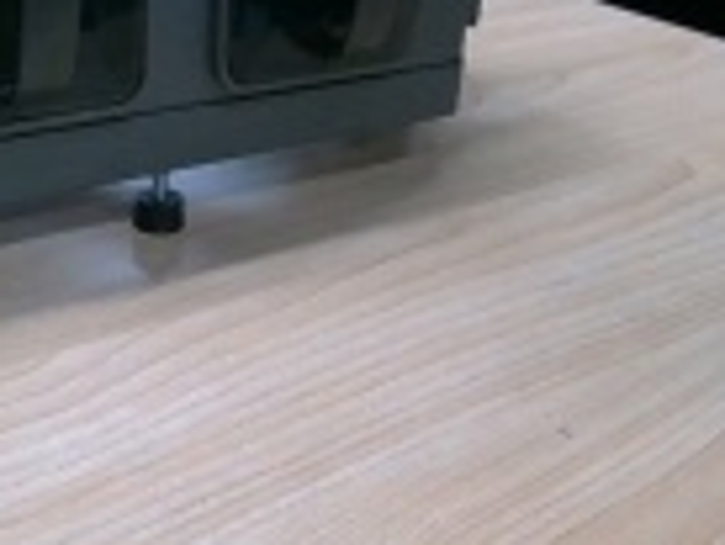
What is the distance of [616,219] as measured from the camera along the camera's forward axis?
0.397m

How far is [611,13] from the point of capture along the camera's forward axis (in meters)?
0.693

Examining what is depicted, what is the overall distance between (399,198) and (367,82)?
4.1cm

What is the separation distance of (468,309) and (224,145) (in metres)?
0.090

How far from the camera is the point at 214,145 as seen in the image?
347 millimetres

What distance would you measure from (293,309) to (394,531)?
0.309 ft

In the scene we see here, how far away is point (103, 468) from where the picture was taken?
23.8cm

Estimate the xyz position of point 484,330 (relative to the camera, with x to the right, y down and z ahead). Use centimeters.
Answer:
(3.2, 1.6, 31.5)

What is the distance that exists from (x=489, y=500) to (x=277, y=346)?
74 mm

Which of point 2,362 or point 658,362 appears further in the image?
point 658,362

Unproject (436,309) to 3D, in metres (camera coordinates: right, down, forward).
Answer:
(0.020, 0.010, 0.323)

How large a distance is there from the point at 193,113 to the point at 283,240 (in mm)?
48

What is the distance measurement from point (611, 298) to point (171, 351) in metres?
0.133

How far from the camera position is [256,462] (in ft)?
0.810

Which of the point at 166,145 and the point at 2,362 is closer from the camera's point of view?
the point at 2,362

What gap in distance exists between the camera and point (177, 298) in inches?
12.23

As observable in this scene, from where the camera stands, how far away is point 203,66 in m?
0.332

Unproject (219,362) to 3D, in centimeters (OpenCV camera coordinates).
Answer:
(-3.6, 2.2, 28.3)

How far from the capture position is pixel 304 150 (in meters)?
0.423

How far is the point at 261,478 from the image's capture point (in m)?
0.242
